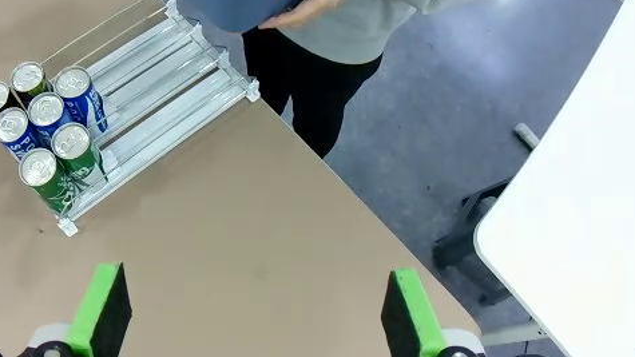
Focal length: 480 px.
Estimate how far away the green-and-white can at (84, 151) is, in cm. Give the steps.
Actual span ~ 5.0 cm
Endpoints: (63, 164), (96, 145)
Apparent span = sqrt((96 - 63)**2 + (164 - 145)**2) = 38 px
Depth = focal length * actual span / apparent span = 480 * 5.0 / 38 = 63.2 cm
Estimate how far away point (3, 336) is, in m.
0.609
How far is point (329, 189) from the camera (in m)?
0.737
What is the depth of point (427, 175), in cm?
174.8
